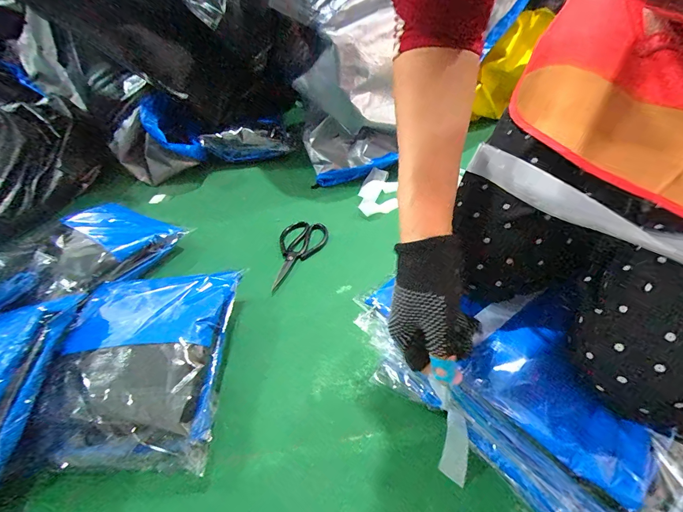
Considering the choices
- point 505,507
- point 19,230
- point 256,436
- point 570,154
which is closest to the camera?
point 570,154

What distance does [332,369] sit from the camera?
1.641ft

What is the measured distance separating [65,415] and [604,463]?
21.54 inches

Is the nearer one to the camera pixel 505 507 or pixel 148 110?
pixel 505 507

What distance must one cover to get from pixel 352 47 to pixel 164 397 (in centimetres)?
73.6

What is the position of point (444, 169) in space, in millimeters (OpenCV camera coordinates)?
(90, -76, 294)

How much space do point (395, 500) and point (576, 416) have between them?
0.221 metres

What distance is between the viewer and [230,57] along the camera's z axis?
3.233ft

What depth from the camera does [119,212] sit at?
71.6 centimetres

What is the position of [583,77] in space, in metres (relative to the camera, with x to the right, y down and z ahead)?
(0.235, -0.173, 0.327)

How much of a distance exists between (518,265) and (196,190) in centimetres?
84.3

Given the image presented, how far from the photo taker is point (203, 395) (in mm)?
430

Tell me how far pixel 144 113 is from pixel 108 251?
17.54 inches

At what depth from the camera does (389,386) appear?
46.9cm

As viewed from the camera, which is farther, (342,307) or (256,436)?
(342,307)

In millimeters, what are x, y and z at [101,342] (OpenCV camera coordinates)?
(-325, 117, 456)

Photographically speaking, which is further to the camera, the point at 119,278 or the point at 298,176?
the point at 298,176

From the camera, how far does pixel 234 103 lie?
109.5cm

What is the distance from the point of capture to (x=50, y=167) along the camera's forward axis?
2.533ft

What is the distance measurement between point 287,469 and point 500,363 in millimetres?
281

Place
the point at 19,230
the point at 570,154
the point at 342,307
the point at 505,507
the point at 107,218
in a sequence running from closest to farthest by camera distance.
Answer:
the point at 570,154 → the point at 505,507 → the point at 342,307 → the point at 107,218 → the point at 19,230

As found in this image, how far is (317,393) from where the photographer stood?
475 mm

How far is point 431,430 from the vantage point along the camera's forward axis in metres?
0.417
